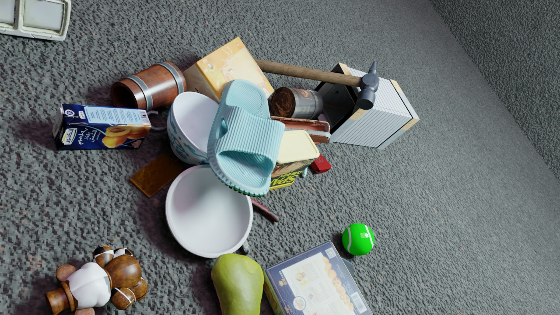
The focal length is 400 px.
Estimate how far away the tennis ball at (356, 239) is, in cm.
82.0
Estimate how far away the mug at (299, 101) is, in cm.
98.6
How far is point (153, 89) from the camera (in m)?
0.676
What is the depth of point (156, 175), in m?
0.669
